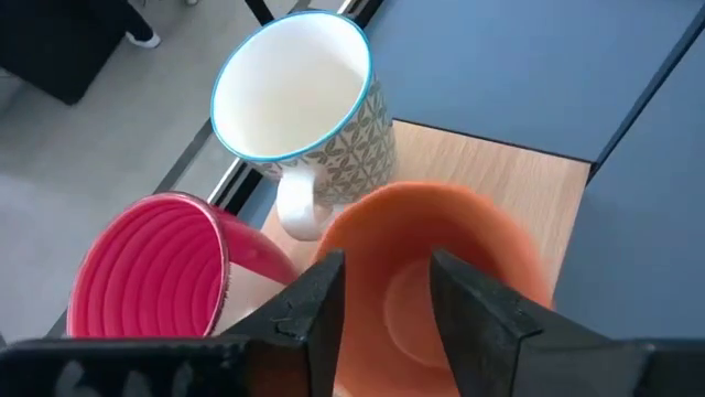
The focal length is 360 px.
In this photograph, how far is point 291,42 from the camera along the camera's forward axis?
173 millimetres

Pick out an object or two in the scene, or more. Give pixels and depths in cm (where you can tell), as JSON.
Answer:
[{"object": "red ribbed mug", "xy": [149, 265], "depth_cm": 18.2}, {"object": "patterned white mug", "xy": [297, 99], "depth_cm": 16.1}, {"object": "orange mug", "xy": [484, 248]}]

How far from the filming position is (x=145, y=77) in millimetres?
1779

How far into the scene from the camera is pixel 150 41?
1.90 meters

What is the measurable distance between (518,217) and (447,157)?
0.195 feet

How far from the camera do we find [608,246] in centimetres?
23.0

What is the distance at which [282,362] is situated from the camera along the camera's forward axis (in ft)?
0.15

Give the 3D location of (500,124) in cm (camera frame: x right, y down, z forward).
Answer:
(11.4, -6.1, 27.9)

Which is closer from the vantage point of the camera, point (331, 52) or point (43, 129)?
point (331, 52)

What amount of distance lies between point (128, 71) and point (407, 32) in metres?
2.02

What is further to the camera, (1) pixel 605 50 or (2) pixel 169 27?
(2) pixel 169 27

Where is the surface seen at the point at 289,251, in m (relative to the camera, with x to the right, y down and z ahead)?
(-0.047, 0.035, 0.251)

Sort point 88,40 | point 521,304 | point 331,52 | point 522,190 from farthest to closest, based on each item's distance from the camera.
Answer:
point 88,40, point 522,190, point 331,52, point 521,304

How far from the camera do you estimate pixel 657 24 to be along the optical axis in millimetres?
267

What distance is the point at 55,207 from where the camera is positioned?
1672mm

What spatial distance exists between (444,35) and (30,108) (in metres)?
2.61

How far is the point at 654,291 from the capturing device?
21.5 centimetres

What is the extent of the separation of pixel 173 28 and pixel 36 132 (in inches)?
37.31
